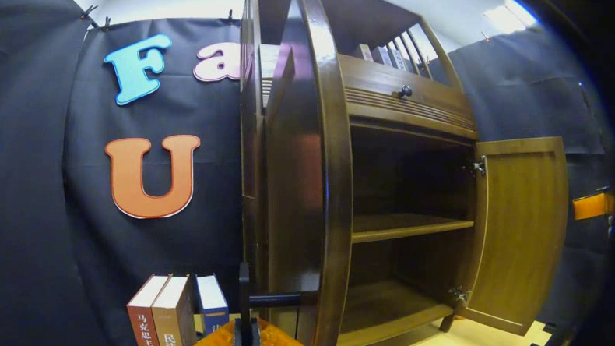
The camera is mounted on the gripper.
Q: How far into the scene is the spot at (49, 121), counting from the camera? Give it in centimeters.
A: approximately 41.8 cm
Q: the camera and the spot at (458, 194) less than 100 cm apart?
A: yep
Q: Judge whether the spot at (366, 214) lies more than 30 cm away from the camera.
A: yep
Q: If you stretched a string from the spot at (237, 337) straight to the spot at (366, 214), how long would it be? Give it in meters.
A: approximately 0.653 m
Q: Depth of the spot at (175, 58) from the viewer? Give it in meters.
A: approximately 0.728 m
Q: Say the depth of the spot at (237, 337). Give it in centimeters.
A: approximately 9.0 cm
